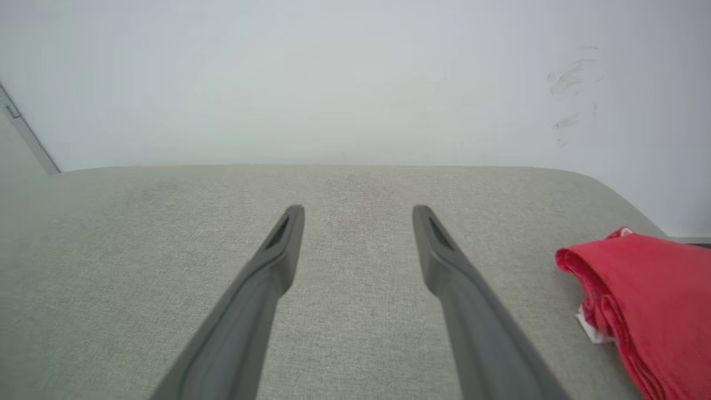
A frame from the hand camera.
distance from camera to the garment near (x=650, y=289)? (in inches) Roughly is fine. 7 in
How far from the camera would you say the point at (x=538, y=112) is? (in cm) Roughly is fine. 56 cm
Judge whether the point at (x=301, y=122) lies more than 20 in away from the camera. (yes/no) yes
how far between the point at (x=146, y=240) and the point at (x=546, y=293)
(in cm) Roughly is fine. 43 cm
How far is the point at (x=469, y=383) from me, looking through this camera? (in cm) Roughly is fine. 6 cm
